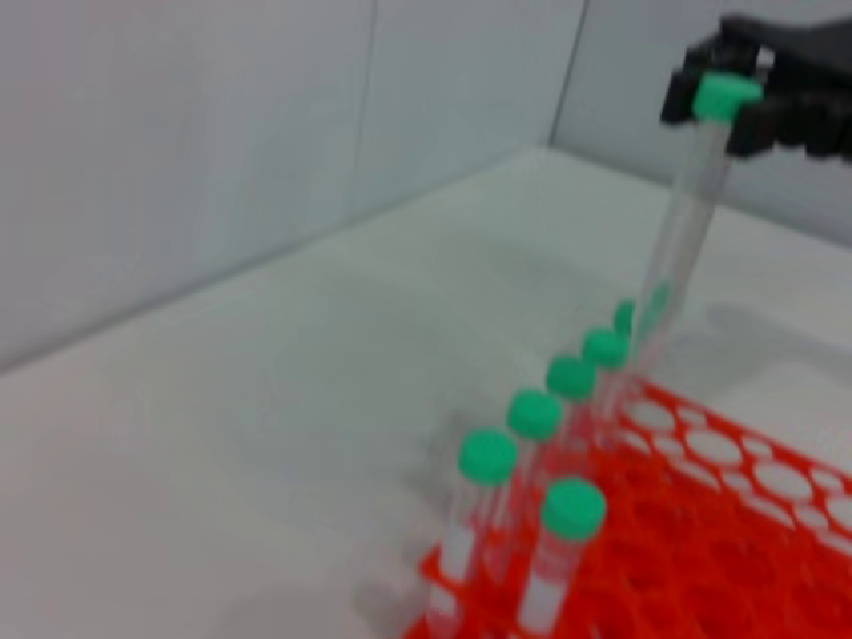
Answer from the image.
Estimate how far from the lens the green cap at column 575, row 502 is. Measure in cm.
The camera is 27.1 cm from the green cap at column 575, row 502.

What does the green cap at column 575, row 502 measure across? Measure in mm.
20 mm

